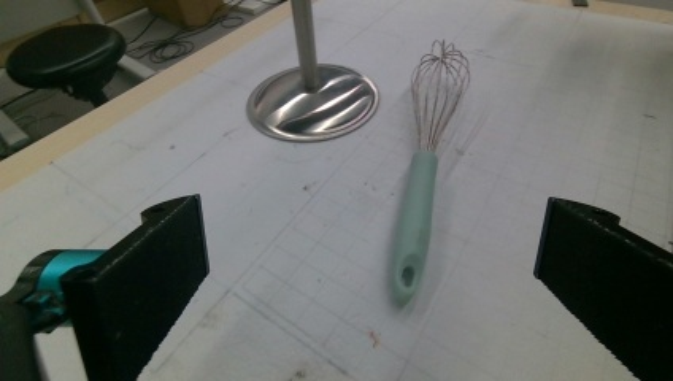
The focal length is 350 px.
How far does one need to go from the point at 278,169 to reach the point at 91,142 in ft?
0.712

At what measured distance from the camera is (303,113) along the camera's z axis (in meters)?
0.363

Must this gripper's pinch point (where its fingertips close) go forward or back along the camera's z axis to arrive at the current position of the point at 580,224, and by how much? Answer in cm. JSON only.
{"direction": "back", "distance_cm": 3.5}

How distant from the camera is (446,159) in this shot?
316 millimetres

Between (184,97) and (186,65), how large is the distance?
0.081 metres

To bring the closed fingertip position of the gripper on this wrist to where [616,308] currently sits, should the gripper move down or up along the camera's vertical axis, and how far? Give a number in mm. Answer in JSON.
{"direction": "down", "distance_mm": 17}

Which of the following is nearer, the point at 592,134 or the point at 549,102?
the point at 592,134

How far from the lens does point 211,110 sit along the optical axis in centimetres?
39.3

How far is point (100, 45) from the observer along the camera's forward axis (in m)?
1.006

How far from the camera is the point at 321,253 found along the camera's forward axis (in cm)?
26.0

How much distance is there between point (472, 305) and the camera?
0.226 metres

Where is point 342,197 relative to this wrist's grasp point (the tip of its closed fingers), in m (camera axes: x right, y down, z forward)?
(-0.005, -0.001, 0.181)

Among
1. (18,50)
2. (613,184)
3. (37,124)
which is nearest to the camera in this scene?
(613,184)

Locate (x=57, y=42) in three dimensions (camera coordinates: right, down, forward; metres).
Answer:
(-0.846, -0.451, 1.037)

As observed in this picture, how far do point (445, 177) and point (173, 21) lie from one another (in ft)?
7.434

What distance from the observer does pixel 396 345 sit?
213 mm

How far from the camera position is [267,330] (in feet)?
0.733

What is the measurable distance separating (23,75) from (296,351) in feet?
3.891

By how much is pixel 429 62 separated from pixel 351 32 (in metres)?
0.136

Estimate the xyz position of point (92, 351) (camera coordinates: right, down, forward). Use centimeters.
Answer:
(-4.0, 2.7, 5.6)

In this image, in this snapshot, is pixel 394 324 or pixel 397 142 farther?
pixel 397 142

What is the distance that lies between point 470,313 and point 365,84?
27.2 cm

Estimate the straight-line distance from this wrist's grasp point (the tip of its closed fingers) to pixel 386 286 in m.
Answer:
0.141

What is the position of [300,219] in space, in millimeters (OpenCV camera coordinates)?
(-29, 24, 281)

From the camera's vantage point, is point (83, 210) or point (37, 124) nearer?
point (83, 210)

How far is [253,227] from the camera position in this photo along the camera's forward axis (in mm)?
279

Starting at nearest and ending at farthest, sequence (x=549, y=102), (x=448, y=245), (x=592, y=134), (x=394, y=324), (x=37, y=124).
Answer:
(x=394, y=324) → (x=448, y=245) → (x=592, y=134) → (x=549, y=102) → (x=37, y=124)
